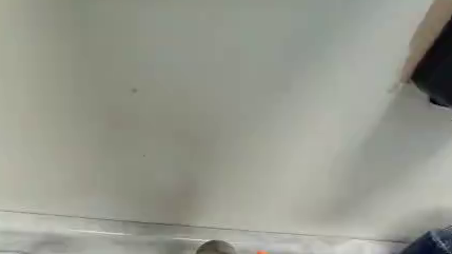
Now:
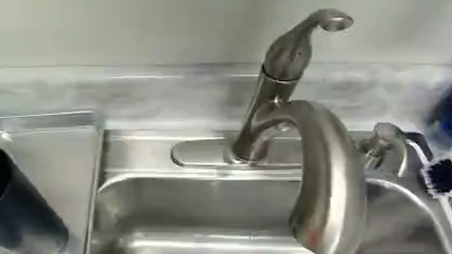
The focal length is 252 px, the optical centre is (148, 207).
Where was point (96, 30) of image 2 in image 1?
[23, 186]
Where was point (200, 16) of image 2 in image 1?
[134, 188]
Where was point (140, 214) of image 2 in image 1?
out of view
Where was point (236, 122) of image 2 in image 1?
out of view
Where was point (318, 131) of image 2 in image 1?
out of view
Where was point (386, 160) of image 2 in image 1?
out of view
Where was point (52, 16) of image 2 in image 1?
out of view
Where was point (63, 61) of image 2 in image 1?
out of view
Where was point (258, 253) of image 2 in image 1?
out of view
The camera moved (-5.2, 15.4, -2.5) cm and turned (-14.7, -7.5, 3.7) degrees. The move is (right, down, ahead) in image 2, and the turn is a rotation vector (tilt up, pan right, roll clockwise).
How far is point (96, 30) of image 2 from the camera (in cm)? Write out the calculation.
Same point in image 1: (23, 186)
Lens distortion: small
Without the rotation = (23, 186) rotated by (14.7, 7.5, -3.7) degrees = (54, 128)
Parallax in y = 128 − 30 = 98 px
Pixels from centre = 128 − 207 = -79 px
Depth = (focal length × move down − pixels from centre × move ahead) / parallax = (252 × 15.4 − (-79) × (-2.5)) / 98 = (3880.8 − 197.5) / 98 = 3683.3 / 98 = 37.6 cm
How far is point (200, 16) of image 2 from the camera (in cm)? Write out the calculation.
Same point in image 1: (134, 188)
Lens distortion: small
Without the rotation = (134, 188) rotated by (14.7, 7.5, -3.7) degrees = (164, 120)
Parallax in y = 120 − 16 = 104 px
Pixels from centre = 120 − 207 = -87 px
Depth = (focal length × move down − pixels from centre × move ahead) / parallax = (252 × 15.4 − (-87) × (-2.5)) / 104 = (3880.8 − 217.5) / 104 = 3663.3 / 104 = 35.2 cm
